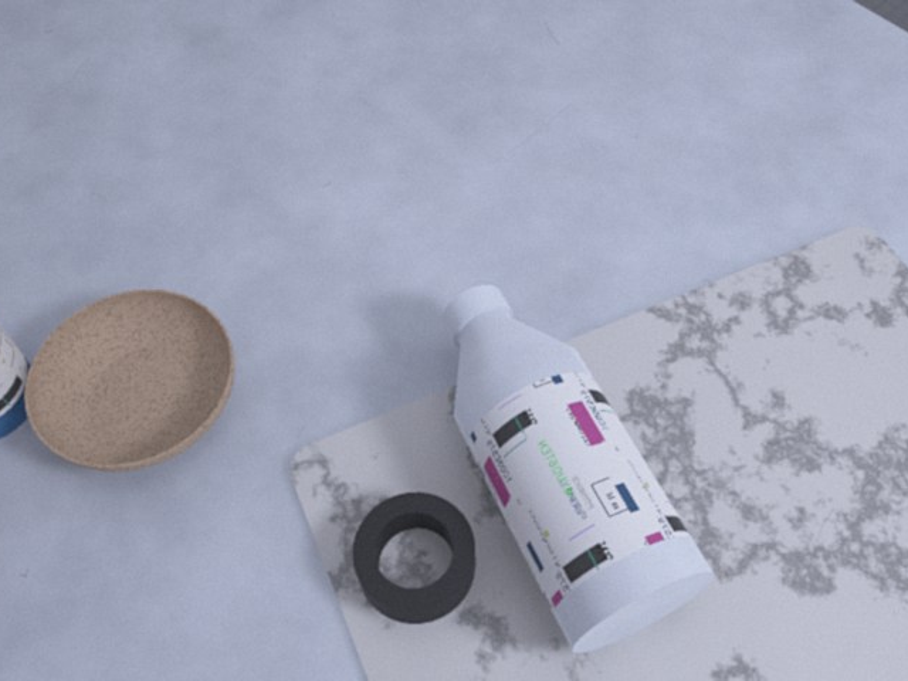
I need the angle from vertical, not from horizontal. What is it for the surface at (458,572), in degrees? 89 degrees.
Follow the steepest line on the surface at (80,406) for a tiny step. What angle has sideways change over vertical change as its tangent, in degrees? 67 degrees.
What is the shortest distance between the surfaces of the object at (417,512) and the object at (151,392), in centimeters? 8.3 centimetres.
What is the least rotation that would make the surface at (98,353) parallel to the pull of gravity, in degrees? 63 degrees.
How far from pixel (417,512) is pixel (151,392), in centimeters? 14.7 centimetres.
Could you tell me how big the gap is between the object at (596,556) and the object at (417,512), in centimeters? 1.4 centimetres.
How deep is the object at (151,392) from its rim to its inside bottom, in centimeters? 2.0 centimetres.
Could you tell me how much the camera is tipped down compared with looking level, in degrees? 58 degrees.
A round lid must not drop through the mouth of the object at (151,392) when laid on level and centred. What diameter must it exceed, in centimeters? 9.1 centimetres.
